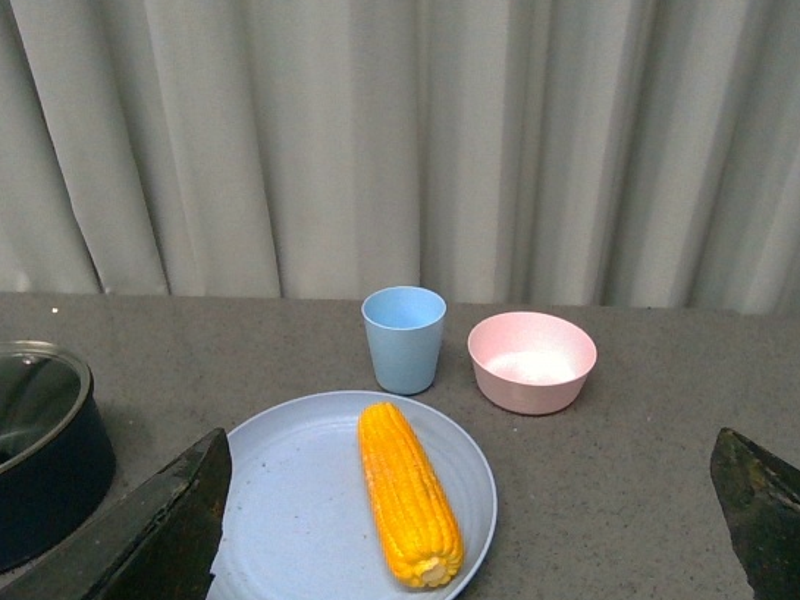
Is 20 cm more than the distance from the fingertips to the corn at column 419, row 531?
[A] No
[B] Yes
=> A
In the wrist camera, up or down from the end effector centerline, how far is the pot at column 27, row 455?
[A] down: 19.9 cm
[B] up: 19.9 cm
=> A
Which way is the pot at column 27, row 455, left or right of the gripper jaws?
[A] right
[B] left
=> B
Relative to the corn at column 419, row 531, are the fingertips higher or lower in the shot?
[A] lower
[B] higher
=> B
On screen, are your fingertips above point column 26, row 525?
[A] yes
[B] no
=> A
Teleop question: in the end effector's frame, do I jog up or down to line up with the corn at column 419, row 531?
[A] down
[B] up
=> A
